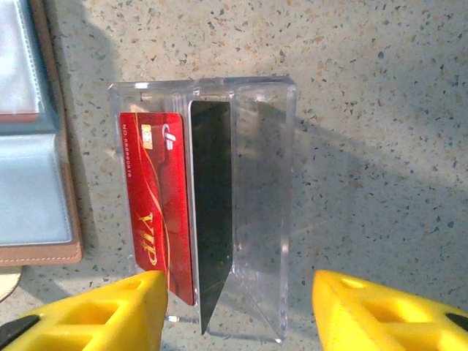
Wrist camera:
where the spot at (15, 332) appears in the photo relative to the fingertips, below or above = below
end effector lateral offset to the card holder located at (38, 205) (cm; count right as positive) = -10.9
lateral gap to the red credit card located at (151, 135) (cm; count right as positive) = -3.7
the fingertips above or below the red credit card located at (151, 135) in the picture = below
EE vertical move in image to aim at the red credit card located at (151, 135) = up
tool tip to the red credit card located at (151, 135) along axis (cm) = 4.7
